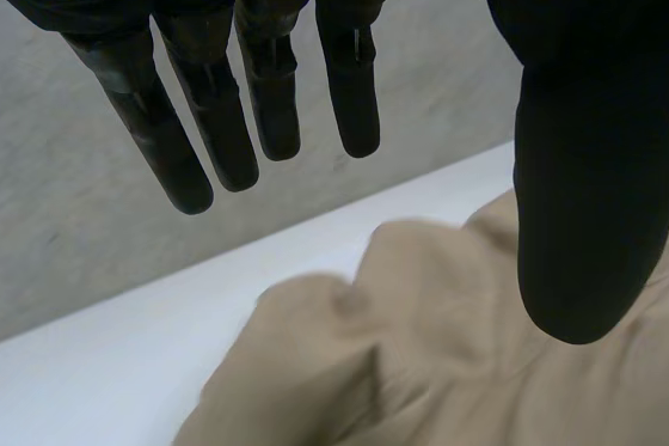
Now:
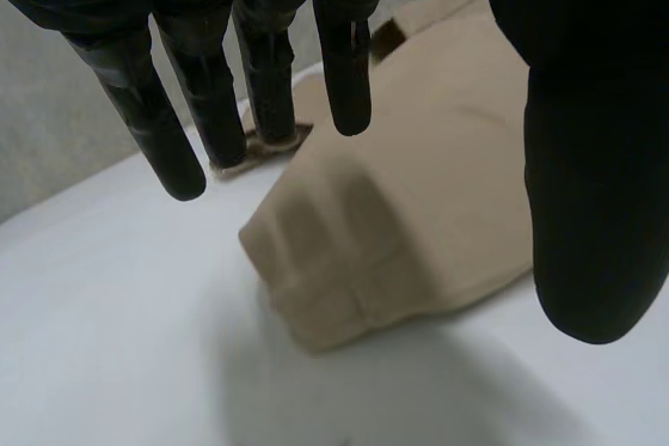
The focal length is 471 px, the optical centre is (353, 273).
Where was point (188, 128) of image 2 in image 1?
[44, 324]
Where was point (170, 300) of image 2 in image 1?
out of view
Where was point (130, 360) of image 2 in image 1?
out of view
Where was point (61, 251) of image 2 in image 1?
out of view
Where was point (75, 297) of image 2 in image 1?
out of view
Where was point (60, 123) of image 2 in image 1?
out of view
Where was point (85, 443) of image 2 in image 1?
out of view
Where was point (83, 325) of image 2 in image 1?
out of view
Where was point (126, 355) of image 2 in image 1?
out of view
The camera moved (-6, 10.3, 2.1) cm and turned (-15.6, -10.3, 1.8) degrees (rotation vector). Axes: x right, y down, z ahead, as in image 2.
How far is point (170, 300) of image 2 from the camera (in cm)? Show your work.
In image 1: out of view, so can't triangulate
Depth ≈ 35.0 cm
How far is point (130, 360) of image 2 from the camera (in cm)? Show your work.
In image 1: out of view, so can't triangulate
Depth ≈ 31.4 cm
